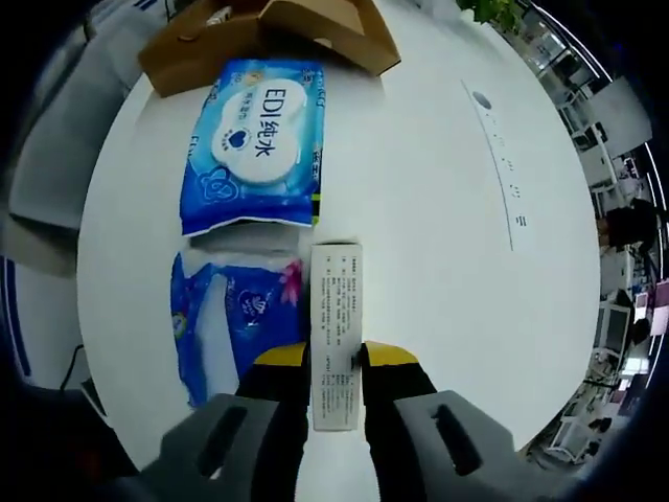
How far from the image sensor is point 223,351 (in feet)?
0.33

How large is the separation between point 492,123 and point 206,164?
0.39 m

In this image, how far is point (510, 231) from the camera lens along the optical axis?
0.696ft

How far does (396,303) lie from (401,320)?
0.02 metres

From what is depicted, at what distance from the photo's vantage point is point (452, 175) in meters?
0.21

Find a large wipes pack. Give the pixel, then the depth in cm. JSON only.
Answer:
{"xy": [256, 141], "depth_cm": 14.6}

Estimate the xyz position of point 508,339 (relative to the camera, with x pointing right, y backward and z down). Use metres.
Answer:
(0.216, -0.193, 0.115)

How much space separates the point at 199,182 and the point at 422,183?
200 mm

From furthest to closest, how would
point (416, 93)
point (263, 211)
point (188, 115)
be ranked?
point (416, 93)
point (188, 115)
point (263, 211)

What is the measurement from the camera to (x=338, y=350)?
0.11 meters

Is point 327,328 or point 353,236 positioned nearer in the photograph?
point 327,328

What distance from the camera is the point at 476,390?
0.588ft

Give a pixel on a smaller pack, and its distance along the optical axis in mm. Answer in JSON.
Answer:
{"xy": [225, 314], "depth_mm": 106}

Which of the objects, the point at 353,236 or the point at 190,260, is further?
the point at 353,236

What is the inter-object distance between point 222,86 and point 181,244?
15.7 centimetres

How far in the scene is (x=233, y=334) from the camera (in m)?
0.10

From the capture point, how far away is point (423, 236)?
0.19m

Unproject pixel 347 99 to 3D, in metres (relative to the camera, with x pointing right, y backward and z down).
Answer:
(0.013, -0.204, -0.163)

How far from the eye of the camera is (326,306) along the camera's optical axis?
11.8 centimetres
